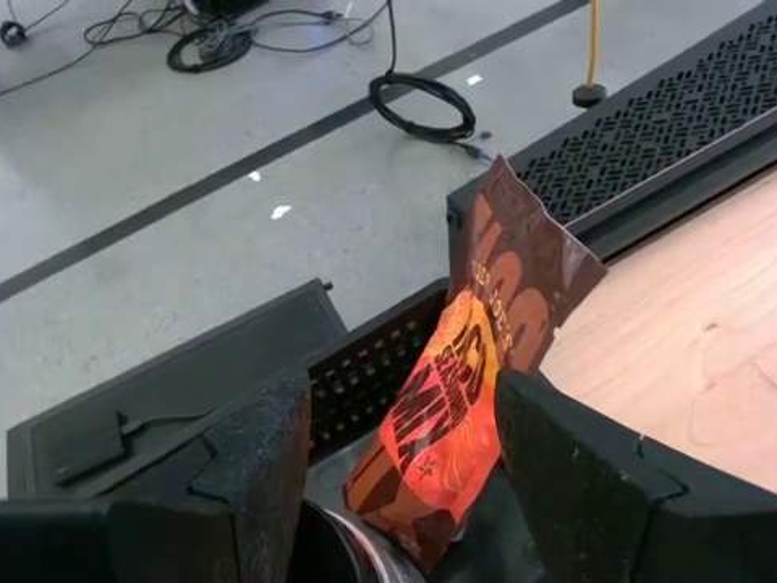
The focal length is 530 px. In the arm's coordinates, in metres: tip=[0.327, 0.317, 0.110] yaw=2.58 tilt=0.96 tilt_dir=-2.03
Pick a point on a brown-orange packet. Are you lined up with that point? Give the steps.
Brown-orange packet: at (452, 405)
Where the gripper would land if it went straight down: (411, 467)
Offset right in the picture ≈ 0.013 m
Offset up in the picture ≈ 0.015 m
Picture right, in the arm's axes = (cos(yaw), sin(yaw)) = (cos(2.58), sin(2.58)) = (-0.846, 0.533)
Picture up, in the arm's axes = (-sin(yaw), cos(yaw)) = (-0.533, -0.846)
Move = offset right × picture right + offset up × picture up = 0.013 × (-0.846, 0.533) + 0.015 × (-0.533, -0.846) = (-0.019, -0.006) m
Target = tip + move = (0.327, 0.317) + (-0.019, -0.006) = (0.308, 0.311) m
Length of the move = √((-0.019)² + (-0.006)²) = 0.01992 m
Lined up (within 0.02 m)? 0.01992 < 0.02, so yes
